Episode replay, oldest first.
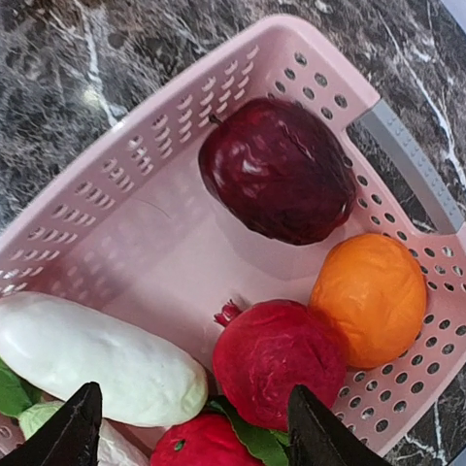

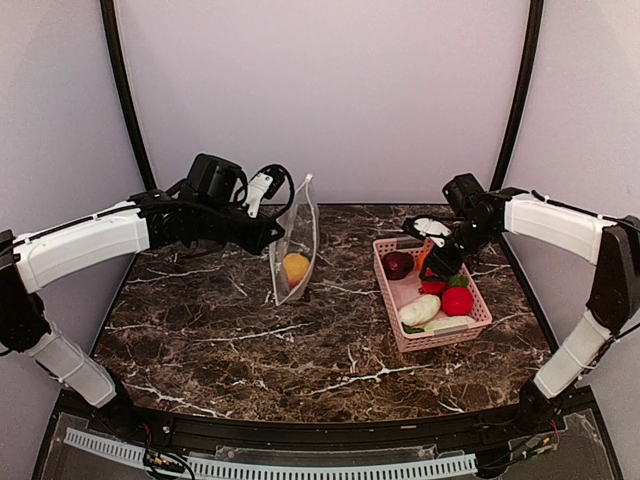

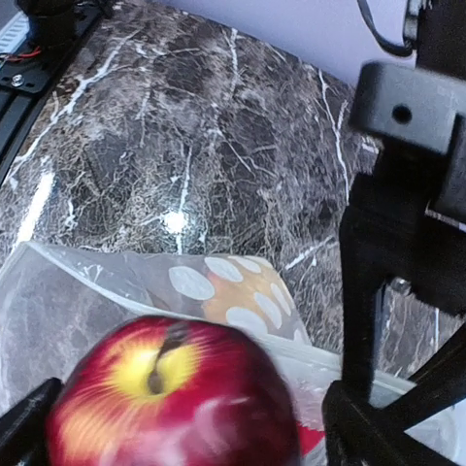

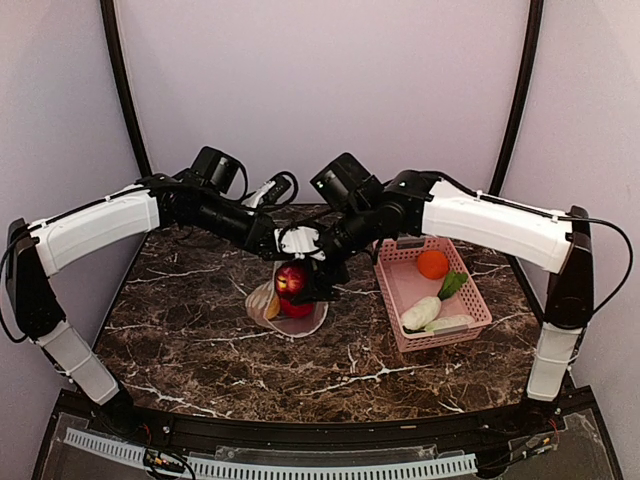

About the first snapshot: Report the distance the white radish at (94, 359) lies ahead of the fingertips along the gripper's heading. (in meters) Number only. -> 0.050
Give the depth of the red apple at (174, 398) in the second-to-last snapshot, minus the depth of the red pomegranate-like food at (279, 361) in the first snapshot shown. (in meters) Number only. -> -0.071
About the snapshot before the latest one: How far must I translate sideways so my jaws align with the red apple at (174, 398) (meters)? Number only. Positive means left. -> 0.005
